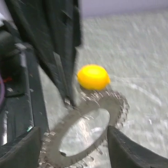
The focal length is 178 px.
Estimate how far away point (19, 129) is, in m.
0.429
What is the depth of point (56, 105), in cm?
47.6
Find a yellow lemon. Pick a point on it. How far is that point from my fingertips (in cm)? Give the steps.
Where the fingertips would meet: pixel (73, 129), depth ≈ 14.9 cm
Yellow lemon: pixel (93, 76), depth ≈ 46.5 cm
Forward = object depth - fingertip depth = 46.5 - 14.9 = 31.6 cm
Right of the fingertips ≈ 4.1 cm
Down from the fingertips ≈ -9.9 cm
Total distance = sqrt(forward^2 + right^2 + down^2) = sqrt(31.6^2 + 4.1^2 + (-9.9)^2) = 33.4 cm
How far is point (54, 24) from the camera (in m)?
0.155
